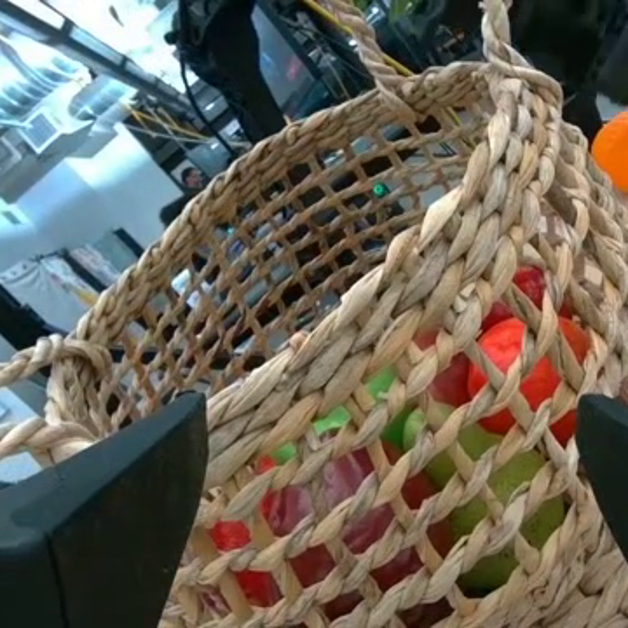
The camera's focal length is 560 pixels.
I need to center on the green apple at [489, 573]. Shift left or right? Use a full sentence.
To reach the green apple at [489, 573], the hand has to go right.
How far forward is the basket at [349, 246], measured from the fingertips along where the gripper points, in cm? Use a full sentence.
Measured along the approach axis, the fingertips are short of the basket at [349, 246] by 33.1 centimeters.
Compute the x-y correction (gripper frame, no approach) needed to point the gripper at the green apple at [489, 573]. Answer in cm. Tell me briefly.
Move 3.7 centimeters to the right and 9.1 centimeters down.
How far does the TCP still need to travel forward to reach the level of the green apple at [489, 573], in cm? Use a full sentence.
The green apple at [489, 573] lies ahead of the gripper tips, along the gripper axis, by 5.0 centimeters.
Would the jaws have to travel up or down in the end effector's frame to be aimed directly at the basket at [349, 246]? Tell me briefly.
Move down.
